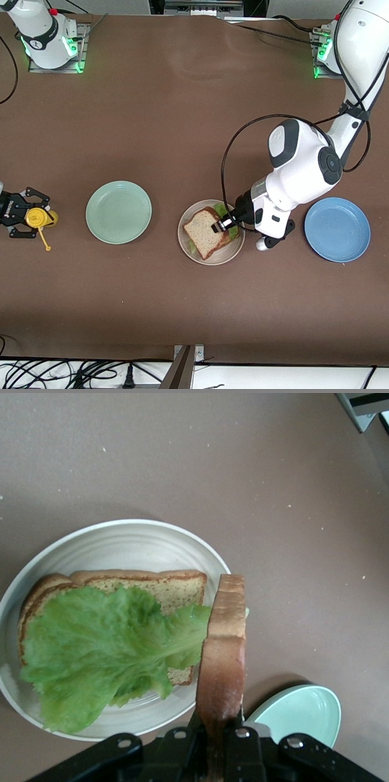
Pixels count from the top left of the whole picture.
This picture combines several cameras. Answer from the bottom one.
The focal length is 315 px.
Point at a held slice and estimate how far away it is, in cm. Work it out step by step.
Position in the image: (221, 647)
Opposite edges: (199, 675), (244, 680)
Size in pixels = √((244 − 199)² + (680 − 675)²) = 45 px
Physical size ≈ 1.9 cm
Distance = focal length × physical size ÷ size in pixels = 315 × 1.9 ÷ 45 = 13.3 cm
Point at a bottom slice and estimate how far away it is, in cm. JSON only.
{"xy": [160, 586], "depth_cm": 26.2}
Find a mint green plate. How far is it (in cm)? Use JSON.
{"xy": [301, 712], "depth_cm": 44.6}
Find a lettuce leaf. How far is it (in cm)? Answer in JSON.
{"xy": [107, 647], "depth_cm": 23.1}
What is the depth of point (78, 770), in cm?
9.5
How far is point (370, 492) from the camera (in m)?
0.397
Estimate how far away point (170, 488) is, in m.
0.265
